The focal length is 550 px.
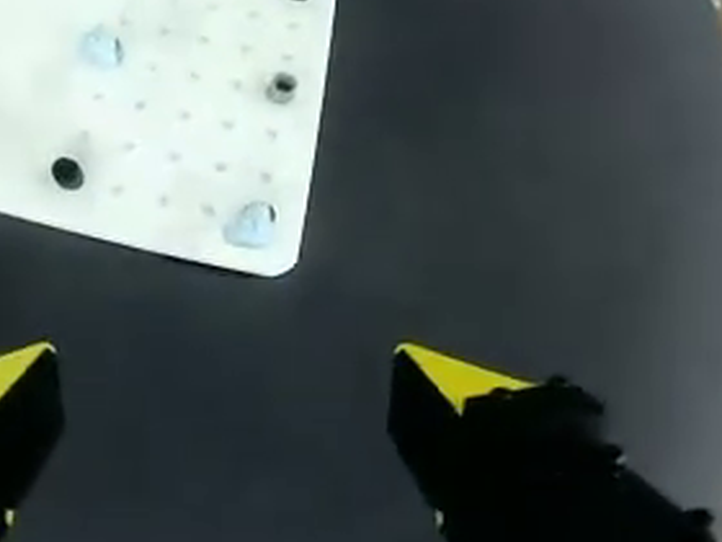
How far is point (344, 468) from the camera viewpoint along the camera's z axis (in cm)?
22.7

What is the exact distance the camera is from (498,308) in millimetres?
264

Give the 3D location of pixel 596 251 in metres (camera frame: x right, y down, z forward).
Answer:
(0.135, -0.005, 0.292)

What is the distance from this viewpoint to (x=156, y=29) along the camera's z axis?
220 millimetres

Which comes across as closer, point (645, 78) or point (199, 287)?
point (199, 287)

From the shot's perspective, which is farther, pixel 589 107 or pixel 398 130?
pixel 589 107

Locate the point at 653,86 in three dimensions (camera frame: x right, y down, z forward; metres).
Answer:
(0.219, -0.118, 0.340)

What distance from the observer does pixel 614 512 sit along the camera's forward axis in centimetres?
6.6

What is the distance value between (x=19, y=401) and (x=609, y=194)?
1.020 feet

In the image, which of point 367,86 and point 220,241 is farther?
point 367,86

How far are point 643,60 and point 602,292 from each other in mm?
181

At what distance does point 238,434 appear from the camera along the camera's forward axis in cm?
21.4

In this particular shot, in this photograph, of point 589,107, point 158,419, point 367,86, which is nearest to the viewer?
point 158,419

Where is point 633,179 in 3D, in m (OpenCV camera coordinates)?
(0.175, -0.048, 0.313)

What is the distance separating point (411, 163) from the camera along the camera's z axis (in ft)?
0.85

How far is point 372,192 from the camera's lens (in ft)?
0.82

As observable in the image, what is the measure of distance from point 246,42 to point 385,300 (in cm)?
13.5

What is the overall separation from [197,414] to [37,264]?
3.53 inches

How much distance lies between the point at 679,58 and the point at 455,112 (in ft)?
0.80

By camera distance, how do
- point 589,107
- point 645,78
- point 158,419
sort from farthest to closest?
point 645,78 → point 589,107 → point 158,419

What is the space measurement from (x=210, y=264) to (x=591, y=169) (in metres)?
0.22

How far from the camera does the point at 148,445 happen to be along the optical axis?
0.20 meters

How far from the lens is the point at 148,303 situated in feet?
0.68
